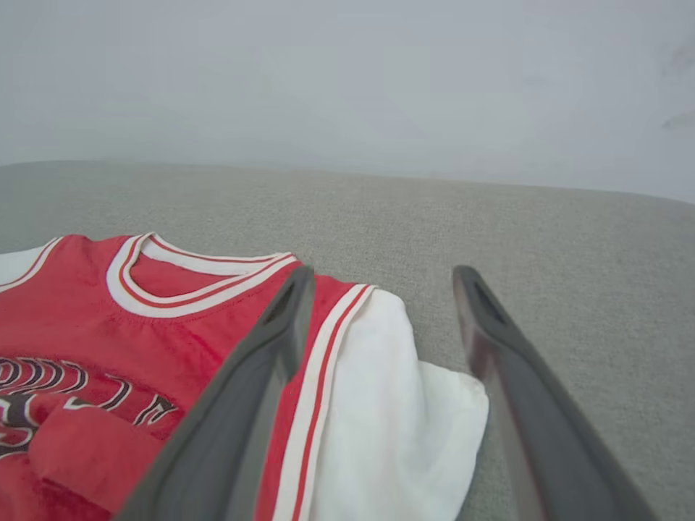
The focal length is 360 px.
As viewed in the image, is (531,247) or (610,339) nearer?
(610,339)

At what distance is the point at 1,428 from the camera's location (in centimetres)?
19.5

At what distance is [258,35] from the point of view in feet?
1.805

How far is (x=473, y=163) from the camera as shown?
1.887 feet

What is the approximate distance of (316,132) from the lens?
0.626 metres

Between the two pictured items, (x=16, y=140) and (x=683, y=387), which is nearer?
(x=683, y=387)

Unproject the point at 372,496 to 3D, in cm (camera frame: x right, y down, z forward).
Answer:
(1.2, 11.1, 16.5)

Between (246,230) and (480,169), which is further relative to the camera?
(480,169)

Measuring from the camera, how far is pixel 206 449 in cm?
6.2

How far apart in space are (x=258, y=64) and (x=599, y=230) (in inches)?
21.70

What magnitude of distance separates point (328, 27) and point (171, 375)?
510mm

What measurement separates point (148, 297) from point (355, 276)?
15.7cm

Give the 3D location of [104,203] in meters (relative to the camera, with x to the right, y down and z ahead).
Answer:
(-0.275, -0.065, 0.422)

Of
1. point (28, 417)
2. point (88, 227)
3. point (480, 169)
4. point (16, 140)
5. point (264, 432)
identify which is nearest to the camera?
point (264, 432)

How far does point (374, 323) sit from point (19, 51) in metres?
0.921

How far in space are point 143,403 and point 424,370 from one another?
0.550 ft

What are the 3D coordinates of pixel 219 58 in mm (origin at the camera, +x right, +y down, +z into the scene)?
(-209, -334, 591)

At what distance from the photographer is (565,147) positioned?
0.513m

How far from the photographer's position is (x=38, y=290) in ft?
0.994

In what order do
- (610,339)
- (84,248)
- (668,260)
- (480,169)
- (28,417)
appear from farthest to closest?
1. (480,169)
2. (84,248)
3. (668,260)
4. (610,339)
5. (28,417)

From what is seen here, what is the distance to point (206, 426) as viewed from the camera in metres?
0.065

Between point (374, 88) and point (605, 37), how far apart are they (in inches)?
12.69

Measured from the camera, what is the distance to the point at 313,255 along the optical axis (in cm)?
30.6
